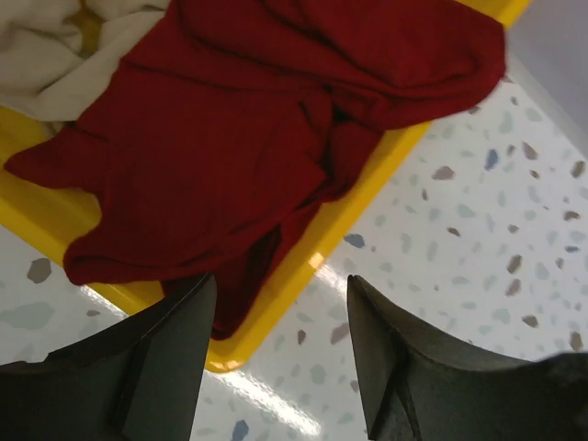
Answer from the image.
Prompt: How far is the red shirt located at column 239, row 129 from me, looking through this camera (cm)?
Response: 23.3 cm.

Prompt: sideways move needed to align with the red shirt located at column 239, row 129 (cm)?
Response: Left: 3.1 cm.

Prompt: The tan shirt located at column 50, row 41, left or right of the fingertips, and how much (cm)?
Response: Left: 14.2 cm.

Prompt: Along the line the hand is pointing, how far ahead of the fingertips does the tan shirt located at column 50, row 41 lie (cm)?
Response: 14.7 cm.

